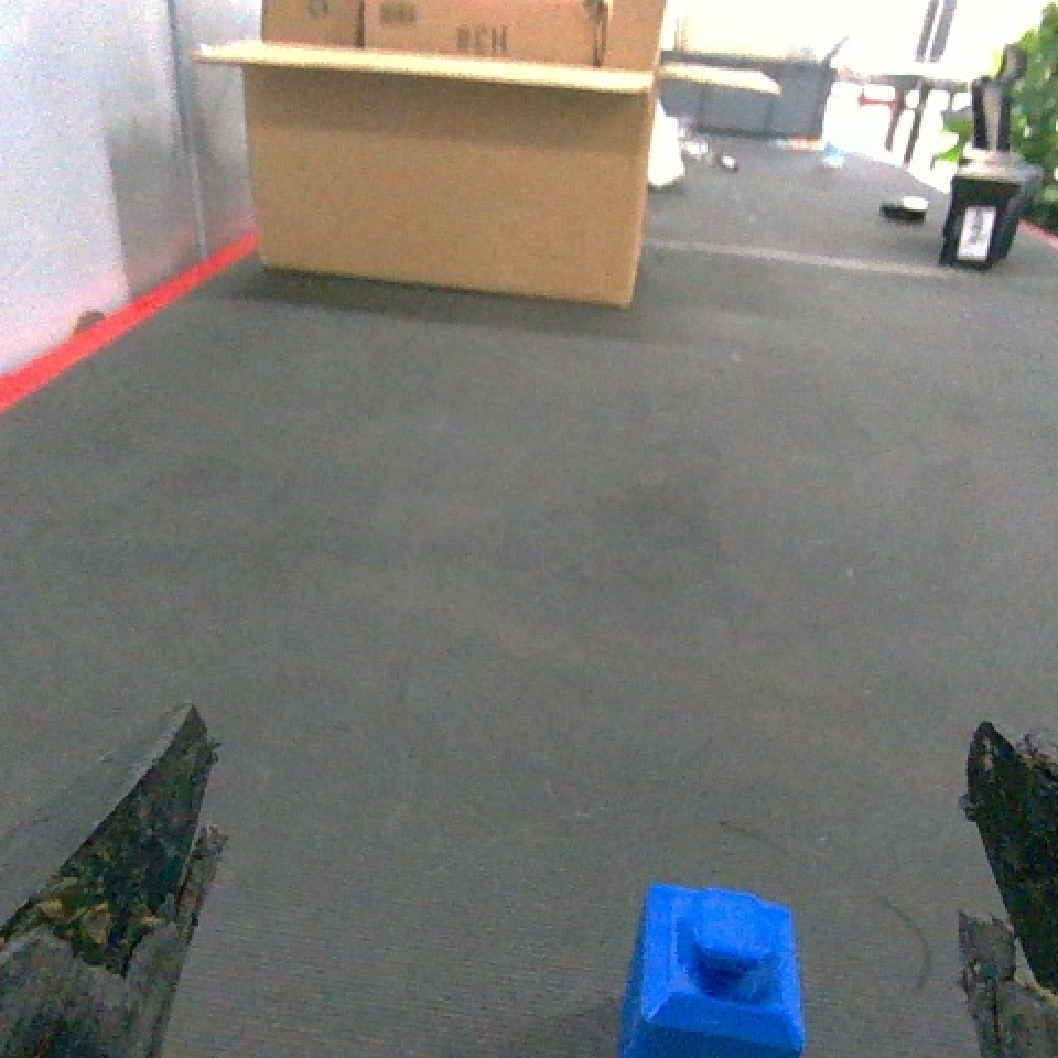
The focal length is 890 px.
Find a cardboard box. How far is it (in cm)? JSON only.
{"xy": [536, 34], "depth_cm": 94.2}
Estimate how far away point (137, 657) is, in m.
0.47
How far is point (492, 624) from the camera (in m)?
0.51
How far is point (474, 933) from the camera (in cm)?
34.2
